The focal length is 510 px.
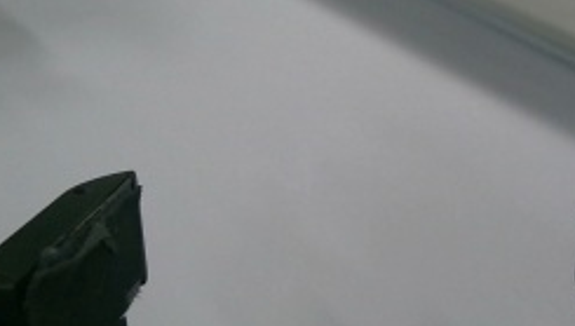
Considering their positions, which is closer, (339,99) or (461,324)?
(461,324)

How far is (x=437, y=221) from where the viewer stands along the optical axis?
0.195 meters

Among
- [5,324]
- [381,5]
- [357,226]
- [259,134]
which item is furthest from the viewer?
[381,5]

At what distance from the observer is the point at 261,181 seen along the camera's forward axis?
8.57 inches

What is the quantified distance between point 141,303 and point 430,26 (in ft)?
0.644

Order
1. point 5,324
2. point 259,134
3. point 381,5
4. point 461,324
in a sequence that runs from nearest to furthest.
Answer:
1. point 5,324
2. point 461,324
3. point 259,134
4. point 381,5

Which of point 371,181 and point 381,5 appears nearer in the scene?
point 371,181

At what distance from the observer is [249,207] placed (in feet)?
0.688

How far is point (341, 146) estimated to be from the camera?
22.4cm

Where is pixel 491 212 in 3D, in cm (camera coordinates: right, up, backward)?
(8.0, -1.9, -19.5)

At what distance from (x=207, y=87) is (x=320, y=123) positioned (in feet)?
0.205

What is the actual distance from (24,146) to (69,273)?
0.653ft

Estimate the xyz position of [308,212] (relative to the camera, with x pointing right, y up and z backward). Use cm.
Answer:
(0.9, -2.0, -20.6)

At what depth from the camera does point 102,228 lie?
79 millimetres

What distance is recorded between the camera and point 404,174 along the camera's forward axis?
212 mm

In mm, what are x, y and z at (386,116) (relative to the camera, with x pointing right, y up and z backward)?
(45, 22, -233)

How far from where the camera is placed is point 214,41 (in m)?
0.280

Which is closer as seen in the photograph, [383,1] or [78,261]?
[78,261]

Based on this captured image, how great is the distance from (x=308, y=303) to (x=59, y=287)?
0.124m

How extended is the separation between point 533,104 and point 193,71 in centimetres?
16.7

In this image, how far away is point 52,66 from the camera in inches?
11.03

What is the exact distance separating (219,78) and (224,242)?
9.6cm

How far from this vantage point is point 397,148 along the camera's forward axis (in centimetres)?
22.0
